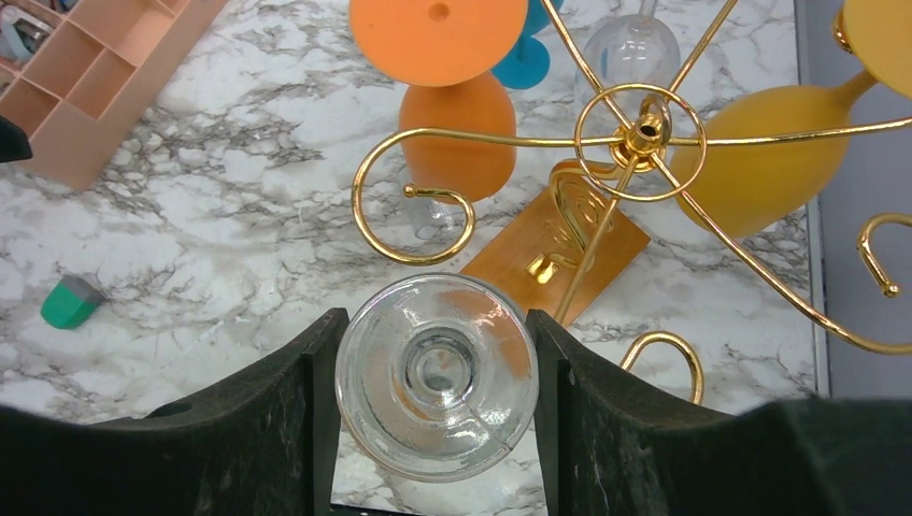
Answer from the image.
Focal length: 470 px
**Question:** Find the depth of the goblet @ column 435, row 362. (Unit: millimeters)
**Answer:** 128 millimeters

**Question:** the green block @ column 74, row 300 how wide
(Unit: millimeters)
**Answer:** 48 millimeters

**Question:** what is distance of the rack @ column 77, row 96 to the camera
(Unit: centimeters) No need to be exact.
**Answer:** 53 centimeters

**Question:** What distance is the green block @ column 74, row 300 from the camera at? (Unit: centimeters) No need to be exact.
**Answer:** 51 centimeters

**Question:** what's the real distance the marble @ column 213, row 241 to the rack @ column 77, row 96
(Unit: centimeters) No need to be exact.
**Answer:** 22 centimeters

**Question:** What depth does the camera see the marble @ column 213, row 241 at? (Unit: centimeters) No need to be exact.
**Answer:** 54 centimeters

